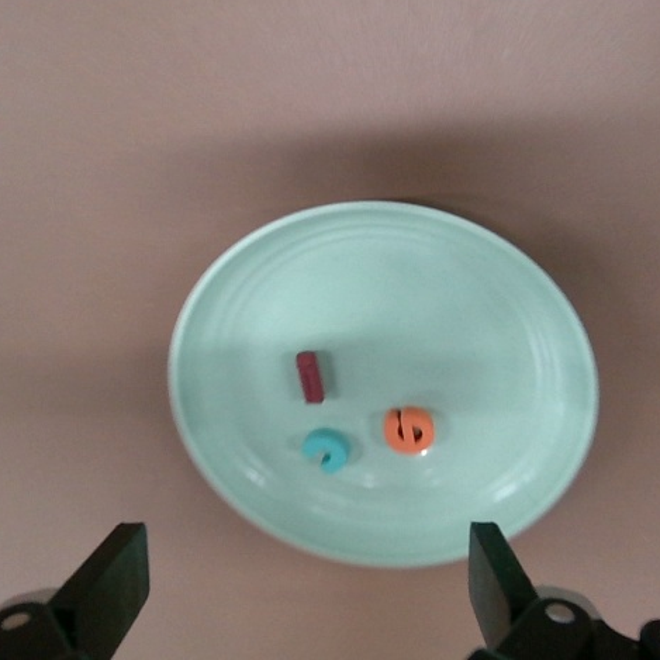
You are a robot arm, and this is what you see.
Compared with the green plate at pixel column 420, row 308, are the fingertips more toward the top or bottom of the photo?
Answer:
bottom
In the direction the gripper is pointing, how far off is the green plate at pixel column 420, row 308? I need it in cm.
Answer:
9.3
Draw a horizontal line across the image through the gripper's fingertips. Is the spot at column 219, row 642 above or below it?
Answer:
below
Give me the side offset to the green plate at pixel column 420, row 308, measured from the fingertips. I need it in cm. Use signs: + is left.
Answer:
-4.5
